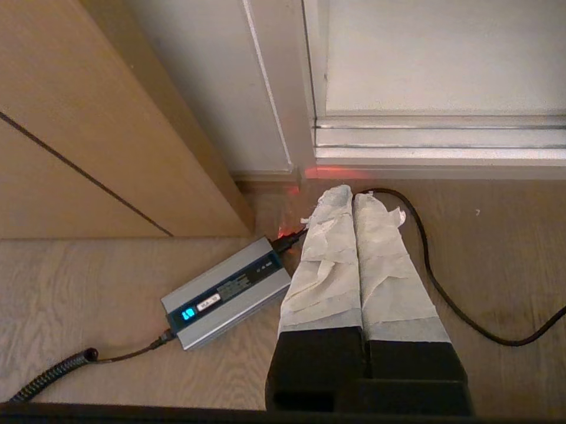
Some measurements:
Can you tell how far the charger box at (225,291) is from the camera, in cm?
68.1 centimetres
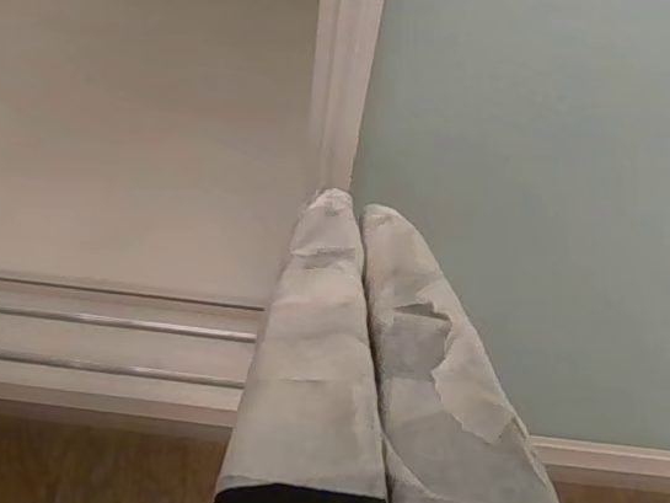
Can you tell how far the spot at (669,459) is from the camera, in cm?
66.7 centimetres
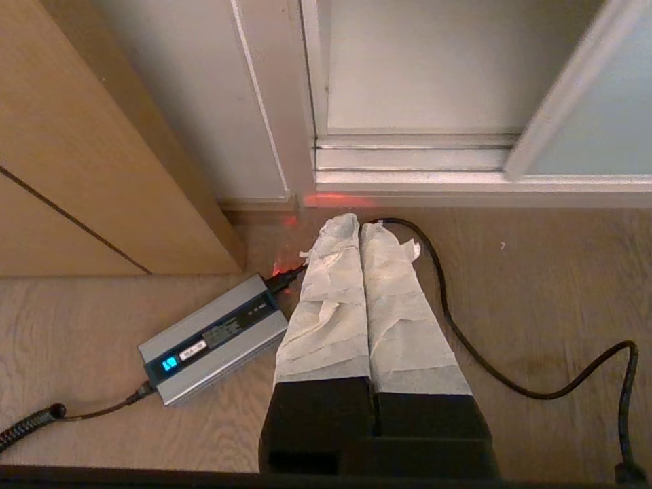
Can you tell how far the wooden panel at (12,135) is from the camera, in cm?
37.0 centimetres
